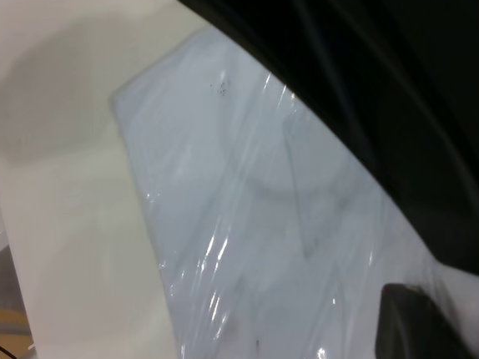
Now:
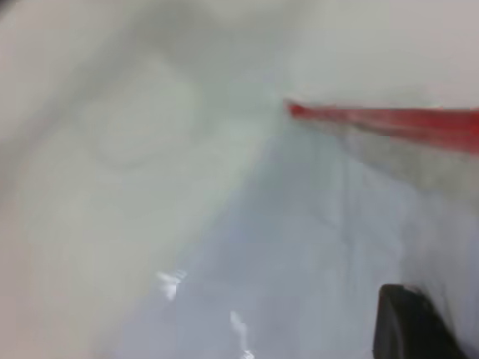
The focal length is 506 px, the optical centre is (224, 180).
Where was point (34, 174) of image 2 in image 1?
out of view
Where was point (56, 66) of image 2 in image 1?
out of view
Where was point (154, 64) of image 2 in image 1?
out of view
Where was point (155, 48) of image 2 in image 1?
out of view
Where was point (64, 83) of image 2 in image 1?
out of view
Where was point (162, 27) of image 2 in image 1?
out of view
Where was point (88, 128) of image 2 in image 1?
out of view
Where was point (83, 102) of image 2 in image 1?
out of view
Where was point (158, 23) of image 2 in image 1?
out of view
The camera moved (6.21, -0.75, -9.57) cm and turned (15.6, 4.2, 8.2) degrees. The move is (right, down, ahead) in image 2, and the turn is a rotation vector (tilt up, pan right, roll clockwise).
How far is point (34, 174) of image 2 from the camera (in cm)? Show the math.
Same point in image 1: out of view, so can't triangulate
Estimated depth ≈ 46.3 cm
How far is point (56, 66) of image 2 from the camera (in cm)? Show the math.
Same point in image 1: out of view, so can't triangulate
Estimated depth ≈ 53.0 cm
